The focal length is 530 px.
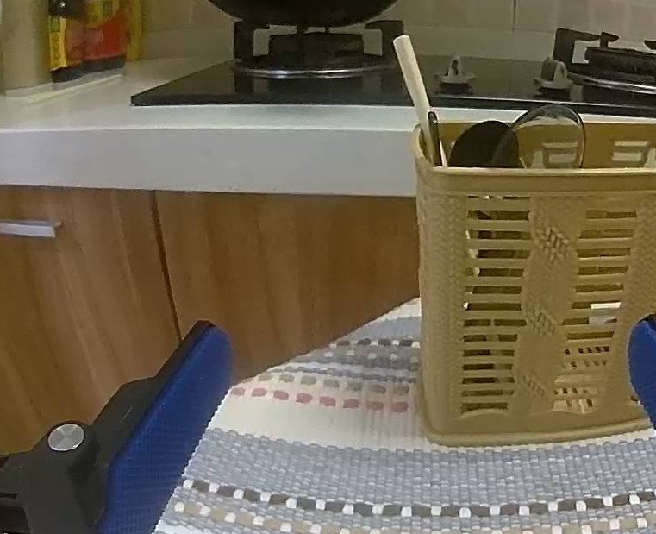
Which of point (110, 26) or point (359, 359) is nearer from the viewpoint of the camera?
point (359, 359)

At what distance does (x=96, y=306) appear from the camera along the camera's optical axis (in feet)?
1.611

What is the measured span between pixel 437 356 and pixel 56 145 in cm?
35.6

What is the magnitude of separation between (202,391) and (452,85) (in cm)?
42.8

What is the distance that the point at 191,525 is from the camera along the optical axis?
0.218 m

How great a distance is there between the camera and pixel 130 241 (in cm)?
45.0

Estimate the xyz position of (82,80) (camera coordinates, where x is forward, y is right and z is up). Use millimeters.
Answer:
(671, -363, 245)

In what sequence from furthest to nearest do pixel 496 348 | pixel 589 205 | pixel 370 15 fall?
pixel 370 15
pixel 496 348
pixel 589 205

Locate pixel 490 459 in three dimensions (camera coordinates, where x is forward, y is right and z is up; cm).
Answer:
(23.9, 7.5, -9.6)

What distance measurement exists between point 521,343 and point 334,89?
0.337m

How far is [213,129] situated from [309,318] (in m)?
0.181

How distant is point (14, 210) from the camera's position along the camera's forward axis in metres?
0.449

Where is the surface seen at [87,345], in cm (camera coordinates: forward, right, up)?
(51.8, -25.6, -8.9)

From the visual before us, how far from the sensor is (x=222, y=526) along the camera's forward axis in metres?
0.218

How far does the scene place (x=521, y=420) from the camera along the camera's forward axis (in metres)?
0.239

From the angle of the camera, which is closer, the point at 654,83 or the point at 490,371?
the point at 490,371

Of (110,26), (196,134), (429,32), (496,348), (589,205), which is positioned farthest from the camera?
(429,32)

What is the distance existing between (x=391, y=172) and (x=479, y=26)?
2.047 ft

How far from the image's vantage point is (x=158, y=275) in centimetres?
46.3

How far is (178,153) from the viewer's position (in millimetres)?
388

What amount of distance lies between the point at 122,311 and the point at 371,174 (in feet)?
0.924

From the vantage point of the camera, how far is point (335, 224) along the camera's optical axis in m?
0.412

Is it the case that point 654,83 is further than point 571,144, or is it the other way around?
point 654,83
